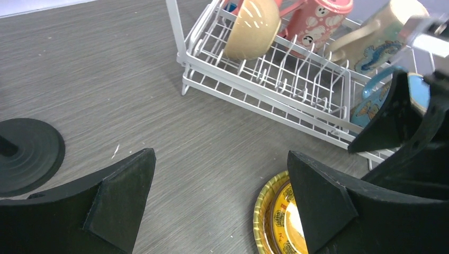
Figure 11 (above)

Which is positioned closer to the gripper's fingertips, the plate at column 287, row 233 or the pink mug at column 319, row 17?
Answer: The plate.
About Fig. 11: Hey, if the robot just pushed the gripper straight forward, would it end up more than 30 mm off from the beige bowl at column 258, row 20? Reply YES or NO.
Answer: YES.
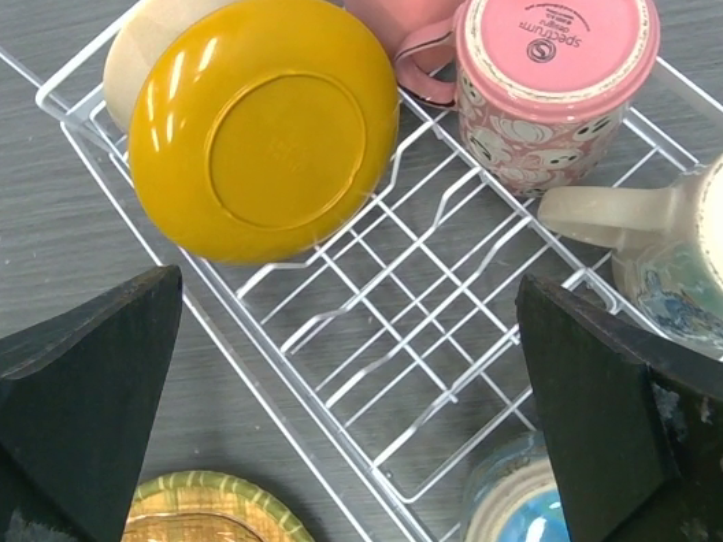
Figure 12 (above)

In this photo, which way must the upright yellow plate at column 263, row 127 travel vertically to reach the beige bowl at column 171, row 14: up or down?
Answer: Up.
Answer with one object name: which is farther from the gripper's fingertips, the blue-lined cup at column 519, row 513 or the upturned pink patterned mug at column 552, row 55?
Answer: The upturned pink patterned mug.
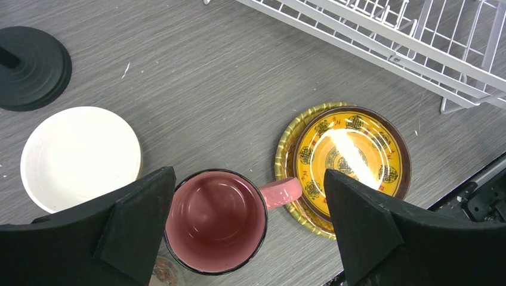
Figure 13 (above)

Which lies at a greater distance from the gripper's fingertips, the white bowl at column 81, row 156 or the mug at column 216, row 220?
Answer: The white bowl.
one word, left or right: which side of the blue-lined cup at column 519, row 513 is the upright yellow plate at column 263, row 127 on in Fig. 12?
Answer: Left.
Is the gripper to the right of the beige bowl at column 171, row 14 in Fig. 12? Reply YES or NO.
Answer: YES.
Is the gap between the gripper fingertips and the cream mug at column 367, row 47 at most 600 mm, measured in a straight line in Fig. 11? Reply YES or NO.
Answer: YES.
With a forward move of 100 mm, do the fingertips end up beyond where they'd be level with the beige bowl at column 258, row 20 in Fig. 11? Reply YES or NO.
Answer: NO.
